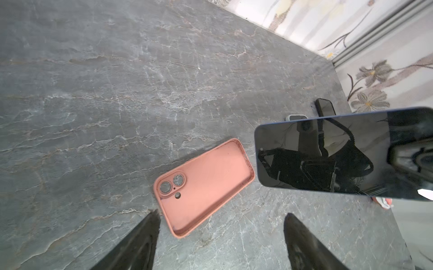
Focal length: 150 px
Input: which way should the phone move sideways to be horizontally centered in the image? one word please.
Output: left
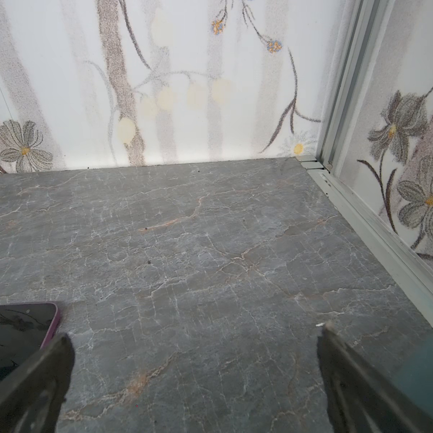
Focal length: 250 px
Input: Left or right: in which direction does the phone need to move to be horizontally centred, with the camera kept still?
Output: right
